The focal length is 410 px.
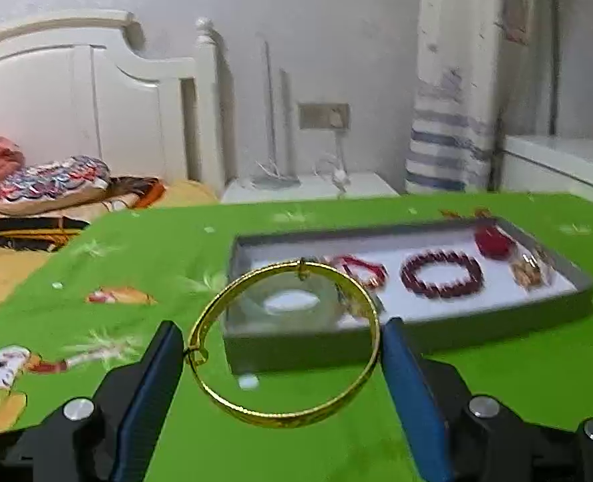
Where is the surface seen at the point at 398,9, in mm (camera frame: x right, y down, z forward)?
(350, -775, 1204)

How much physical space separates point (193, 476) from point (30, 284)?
11.92 inches

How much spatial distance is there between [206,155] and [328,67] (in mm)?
500

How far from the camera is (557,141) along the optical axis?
2.603 feet

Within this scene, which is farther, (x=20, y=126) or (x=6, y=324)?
(x=20, y=126)

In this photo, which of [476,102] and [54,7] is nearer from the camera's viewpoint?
[476,102]

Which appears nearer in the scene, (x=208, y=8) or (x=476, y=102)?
(x=476, y=102)

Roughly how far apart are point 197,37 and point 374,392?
130.0 cm

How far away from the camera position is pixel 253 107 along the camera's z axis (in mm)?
1317

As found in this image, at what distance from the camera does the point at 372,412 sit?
0.218 metres

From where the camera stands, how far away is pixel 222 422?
0.214 meters

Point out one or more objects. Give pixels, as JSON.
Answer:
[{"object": "gold bangle", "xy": [284, 342]}]

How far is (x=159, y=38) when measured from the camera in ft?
3.975

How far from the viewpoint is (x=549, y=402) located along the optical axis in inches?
7.95

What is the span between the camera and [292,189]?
1215 millimetres

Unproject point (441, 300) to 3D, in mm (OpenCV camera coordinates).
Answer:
(119, 49, 322)

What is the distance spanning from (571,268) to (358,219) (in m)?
0.282

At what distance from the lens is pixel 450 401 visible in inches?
3.18
